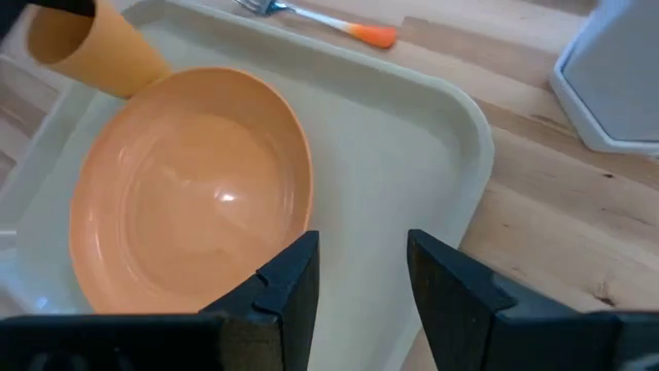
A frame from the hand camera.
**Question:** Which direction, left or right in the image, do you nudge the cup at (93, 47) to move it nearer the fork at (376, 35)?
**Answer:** right

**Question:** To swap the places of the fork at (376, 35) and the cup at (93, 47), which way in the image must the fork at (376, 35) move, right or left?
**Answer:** left

